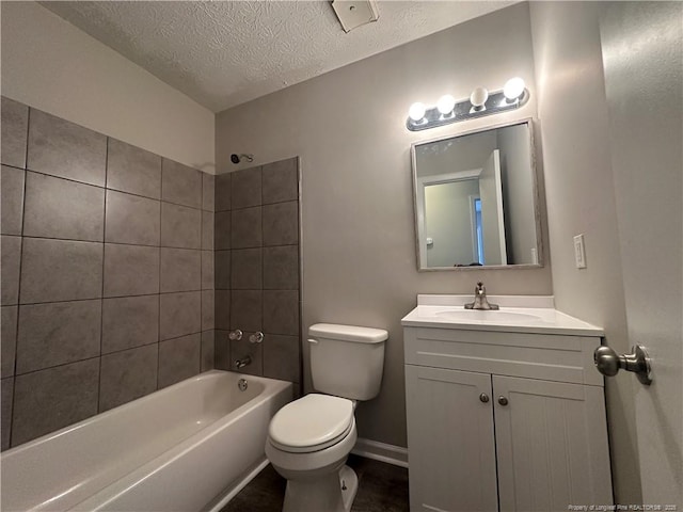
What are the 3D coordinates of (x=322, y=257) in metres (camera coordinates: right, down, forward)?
(-0.12, 0.01, 1.78)

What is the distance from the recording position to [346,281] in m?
1.71

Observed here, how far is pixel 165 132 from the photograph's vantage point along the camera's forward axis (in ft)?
6.15

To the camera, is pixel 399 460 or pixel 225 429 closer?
pixel 225 429

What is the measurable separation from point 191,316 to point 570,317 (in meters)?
2.15

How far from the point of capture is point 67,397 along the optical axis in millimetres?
1337

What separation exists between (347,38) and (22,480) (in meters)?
2.59

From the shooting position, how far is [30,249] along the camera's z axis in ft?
4.09

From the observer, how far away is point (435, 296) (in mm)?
1479

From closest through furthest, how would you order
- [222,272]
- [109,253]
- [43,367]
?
[43,367] < [109,253] < [222,272]

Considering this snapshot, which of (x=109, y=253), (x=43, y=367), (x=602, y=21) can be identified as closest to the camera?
(x=602, y=21)

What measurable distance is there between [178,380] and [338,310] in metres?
1.18

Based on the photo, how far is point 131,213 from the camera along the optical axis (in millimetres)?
1631

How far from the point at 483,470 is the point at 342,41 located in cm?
218

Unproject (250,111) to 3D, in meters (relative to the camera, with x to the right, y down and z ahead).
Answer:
(-0.70, -1.11, 2.11)

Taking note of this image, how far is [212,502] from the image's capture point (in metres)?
1.28

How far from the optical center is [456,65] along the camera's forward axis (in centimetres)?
151

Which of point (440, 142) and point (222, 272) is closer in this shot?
point (440, 142)

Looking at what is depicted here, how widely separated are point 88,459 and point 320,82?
248 cm

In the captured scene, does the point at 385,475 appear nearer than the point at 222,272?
Yes

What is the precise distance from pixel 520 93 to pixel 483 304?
3.42 feet

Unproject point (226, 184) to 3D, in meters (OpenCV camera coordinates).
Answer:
(-0.89, -0.56, 2.13)

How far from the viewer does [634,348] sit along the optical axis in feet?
1.57
